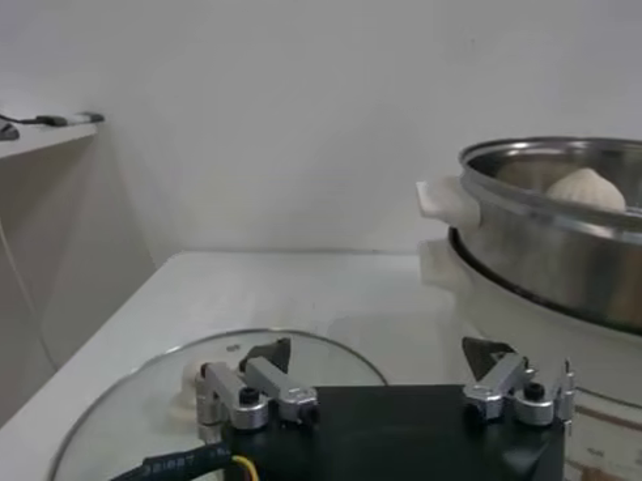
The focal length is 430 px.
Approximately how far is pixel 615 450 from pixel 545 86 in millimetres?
491

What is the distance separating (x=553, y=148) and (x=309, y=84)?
347 millimetres

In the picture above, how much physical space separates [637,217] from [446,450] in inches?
6.87

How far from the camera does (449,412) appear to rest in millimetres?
157

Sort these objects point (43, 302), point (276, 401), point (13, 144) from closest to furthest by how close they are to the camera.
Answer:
1. point (276, 401)
2. point (13, 144)
3. point (43, 302)

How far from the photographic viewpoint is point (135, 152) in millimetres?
695

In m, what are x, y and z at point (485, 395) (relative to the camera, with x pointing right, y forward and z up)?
(0.062, 0.156, -0.058)

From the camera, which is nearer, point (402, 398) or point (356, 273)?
point (402, 398)

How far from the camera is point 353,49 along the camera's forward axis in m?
0.600

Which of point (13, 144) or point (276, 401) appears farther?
point (13, 144)

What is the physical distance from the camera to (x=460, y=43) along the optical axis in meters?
0.579

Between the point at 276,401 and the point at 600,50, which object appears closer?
the point at 276,401

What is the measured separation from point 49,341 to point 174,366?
547mm

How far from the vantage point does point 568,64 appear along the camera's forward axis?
0.570m

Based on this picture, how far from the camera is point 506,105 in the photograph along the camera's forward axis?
602 millimetres

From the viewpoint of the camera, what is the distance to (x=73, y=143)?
2.289ft

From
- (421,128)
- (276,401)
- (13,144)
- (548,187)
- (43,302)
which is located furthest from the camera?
(43,302)

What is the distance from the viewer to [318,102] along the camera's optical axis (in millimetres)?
633

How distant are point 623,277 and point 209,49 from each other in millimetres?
589

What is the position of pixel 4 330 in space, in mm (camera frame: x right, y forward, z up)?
(-595, 854, -169)

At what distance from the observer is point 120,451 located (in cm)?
36.2

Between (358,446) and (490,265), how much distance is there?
0.210 m

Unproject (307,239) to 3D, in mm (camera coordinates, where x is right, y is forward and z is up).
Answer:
(-20, 719, 1)
